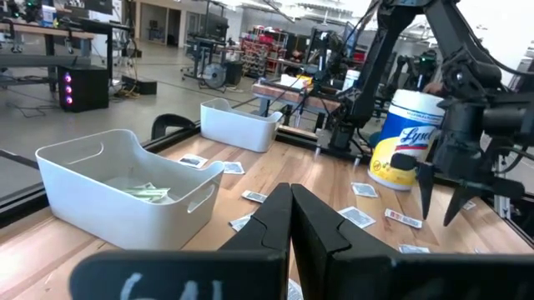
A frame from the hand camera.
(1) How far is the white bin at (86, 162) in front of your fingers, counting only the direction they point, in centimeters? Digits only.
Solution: 25.2
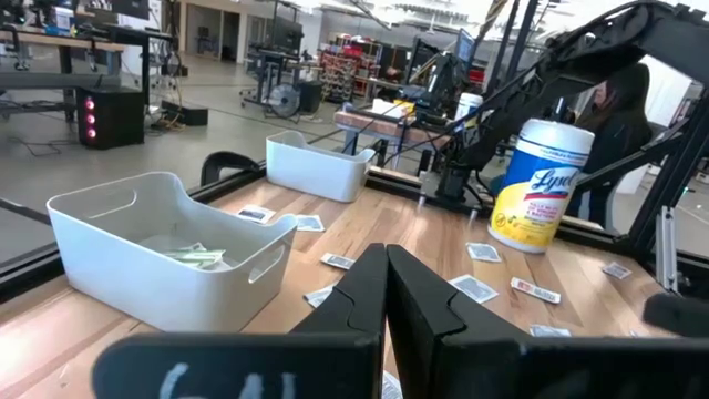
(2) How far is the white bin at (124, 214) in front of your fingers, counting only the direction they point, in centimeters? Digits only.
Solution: 26.2
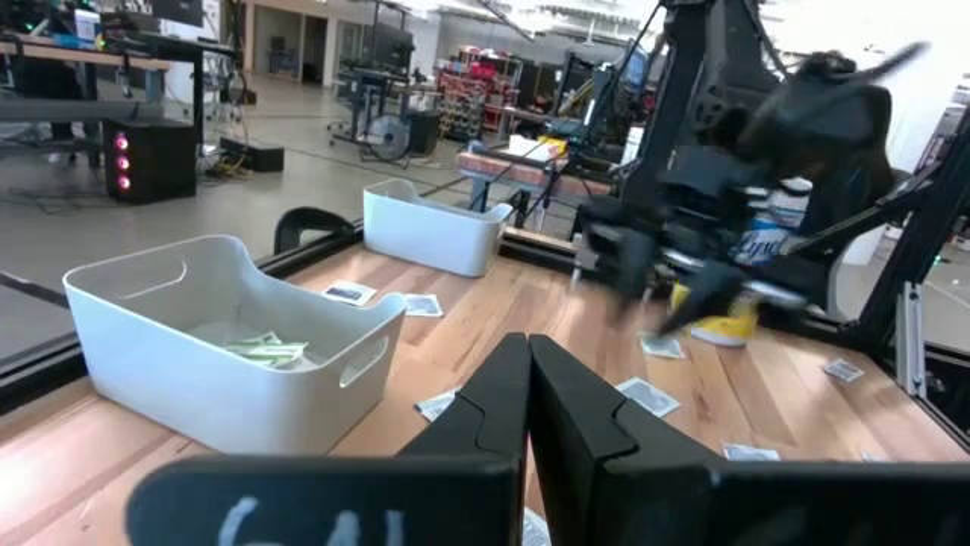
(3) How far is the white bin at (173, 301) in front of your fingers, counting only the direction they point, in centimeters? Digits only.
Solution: 26.3
